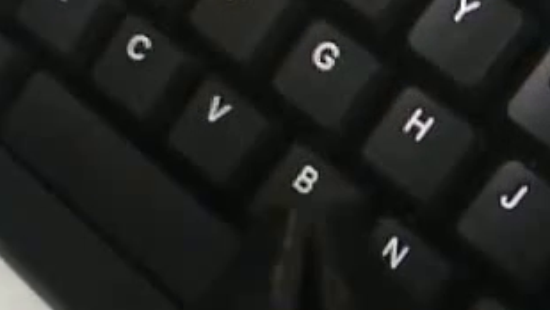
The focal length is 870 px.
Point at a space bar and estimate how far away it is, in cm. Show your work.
Pixel: (111, 171)
Endpoints: (18, 101), (209, 268)
Size in the image = √((209 - 18)² + (268 - 101)²) = 254 px
True size ≈ 4.8 cm
Distance from the camera = focal length · true size / size in the image = 870 · 4.8 / 254 = 16.4 cm
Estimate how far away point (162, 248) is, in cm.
15.5
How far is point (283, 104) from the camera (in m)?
0.15
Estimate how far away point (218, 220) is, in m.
0.15
